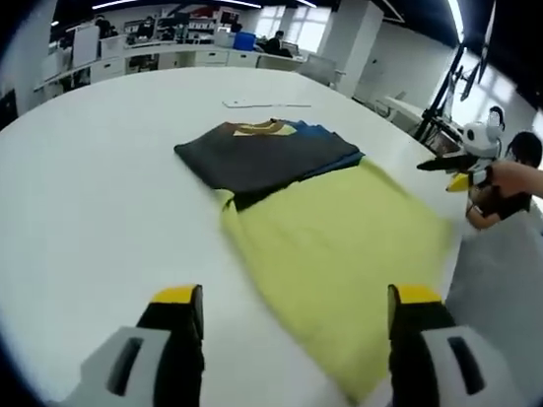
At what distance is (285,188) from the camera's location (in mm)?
272

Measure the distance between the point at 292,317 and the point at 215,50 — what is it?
2.43 meters

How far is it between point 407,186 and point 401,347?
0.40 metres

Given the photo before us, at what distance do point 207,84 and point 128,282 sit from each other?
641mm

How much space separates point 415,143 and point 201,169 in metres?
0.81

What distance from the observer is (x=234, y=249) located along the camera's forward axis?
198 millimetres

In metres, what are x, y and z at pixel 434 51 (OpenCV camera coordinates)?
(3.362, -3.286, 2.463)

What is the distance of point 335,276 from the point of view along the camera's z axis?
0.637 feet

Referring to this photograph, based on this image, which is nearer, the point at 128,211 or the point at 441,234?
the point at 128,211

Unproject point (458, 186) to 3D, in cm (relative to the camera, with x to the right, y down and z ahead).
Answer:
(29.6, -2.5, 23.0)

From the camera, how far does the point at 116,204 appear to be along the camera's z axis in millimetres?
198

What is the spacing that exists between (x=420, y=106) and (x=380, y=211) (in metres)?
4.75

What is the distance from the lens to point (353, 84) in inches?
147.04

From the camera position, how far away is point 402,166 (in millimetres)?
444

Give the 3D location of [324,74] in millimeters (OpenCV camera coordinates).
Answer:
(707, -1823, 2453)

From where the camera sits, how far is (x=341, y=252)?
0.22 meters

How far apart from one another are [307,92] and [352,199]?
0.65 meters

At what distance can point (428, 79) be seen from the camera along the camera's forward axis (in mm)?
2881

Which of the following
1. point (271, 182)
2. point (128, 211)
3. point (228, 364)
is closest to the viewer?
point (228, 364)

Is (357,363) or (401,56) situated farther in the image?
(401,56)

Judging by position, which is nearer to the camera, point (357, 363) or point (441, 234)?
point (357, 363)

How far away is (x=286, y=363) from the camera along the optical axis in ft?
0.42

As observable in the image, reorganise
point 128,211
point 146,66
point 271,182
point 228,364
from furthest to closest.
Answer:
point 146,66 > point 271,182 > point 128,211 > point 228,364
